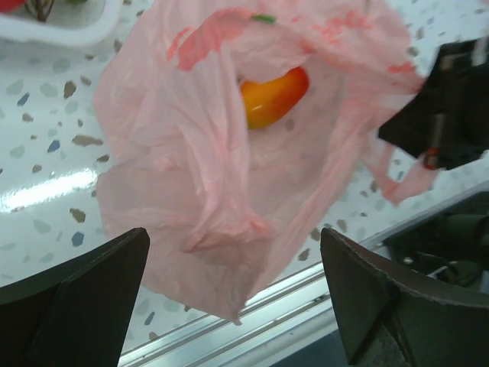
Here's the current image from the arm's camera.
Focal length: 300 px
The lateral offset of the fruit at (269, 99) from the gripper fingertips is 3.2 centimeters right.
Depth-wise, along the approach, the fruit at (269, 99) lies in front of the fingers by 21.8 centimeters.
